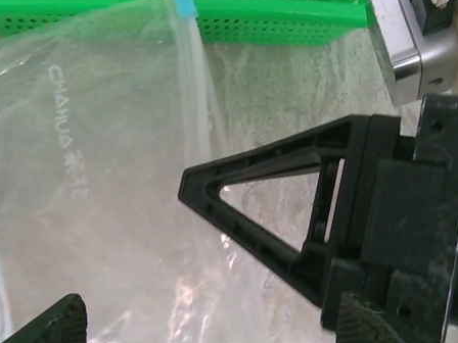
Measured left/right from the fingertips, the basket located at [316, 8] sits 65 millimeters to the right.
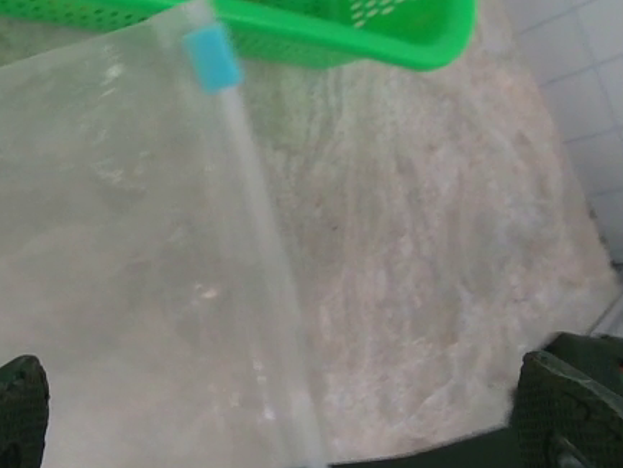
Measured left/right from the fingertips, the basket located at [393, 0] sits 78 millimeters to the right.
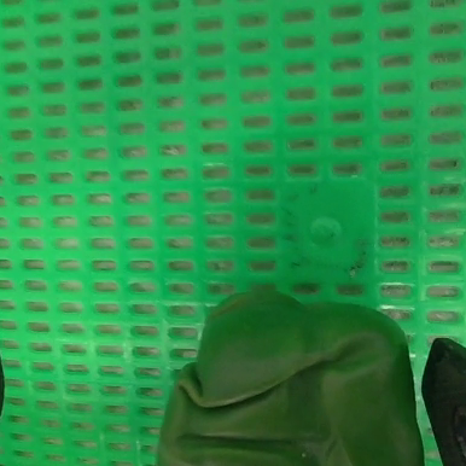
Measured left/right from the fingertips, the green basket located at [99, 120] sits 32 millimeters to the left.
